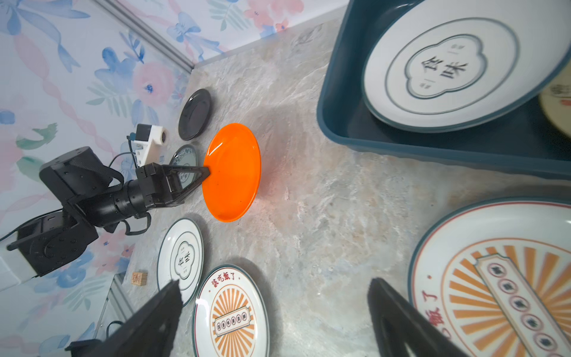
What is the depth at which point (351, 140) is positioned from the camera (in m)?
0.22

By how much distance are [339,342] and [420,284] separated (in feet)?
0.39

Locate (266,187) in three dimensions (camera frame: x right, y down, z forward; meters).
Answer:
(-0.007, 0.016, 0.376)

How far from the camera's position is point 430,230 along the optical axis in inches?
8.21

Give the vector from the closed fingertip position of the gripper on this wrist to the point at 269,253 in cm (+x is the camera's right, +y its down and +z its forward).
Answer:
(0.0, 6.7, 24.2)

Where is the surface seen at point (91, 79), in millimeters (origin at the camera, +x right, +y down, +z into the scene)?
(-503, -261, 564)

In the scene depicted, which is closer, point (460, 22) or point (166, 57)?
point (460, 22)

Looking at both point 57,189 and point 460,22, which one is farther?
point 57,189

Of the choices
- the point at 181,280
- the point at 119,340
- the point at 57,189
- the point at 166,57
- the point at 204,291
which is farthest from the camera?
the point at 166,57

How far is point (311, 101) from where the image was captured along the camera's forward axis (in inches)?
14.26

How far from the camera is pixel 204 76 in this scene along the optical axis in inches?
25.01

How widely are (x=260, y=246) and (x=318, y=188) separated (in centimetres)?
14.0

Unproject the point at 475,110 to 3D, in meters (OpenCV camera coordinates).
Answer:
(0.208, -0.065, 0.202)

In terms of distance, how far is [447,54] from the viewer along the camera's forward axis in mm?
236

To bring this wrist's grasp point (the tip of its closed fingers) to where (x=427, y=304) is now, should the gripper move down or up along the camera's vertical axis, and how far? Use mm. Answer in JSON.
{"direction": "down", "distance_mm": 69}

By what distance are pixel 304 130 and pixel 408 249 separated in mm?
225

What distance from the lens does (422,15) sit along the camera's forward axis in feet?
0.86

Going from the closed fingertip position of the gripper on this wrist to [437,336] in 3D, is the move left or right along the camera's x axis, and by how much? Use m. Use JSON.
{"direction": "right", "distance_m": 0.053}

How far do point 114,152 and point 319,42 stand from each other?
0.65 metres

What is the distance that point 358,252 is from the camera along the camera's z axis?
25.8 centimetres

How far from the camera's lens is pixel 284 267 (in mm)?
314

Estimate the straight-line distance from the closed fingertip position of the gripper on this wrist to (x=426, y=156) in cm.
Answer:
18.0

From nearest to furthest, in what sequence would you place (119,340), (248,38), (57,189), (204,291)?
(119,340)
(57,189)
(204,291)
(248,38)

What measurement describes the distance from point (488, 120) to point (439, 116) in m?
0.04

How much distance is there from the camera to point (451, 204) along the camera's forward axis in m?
0.22

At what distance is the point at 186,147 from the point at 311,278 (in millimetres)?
458

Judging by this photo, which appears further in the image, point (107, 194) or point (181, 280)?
point (181, 280)
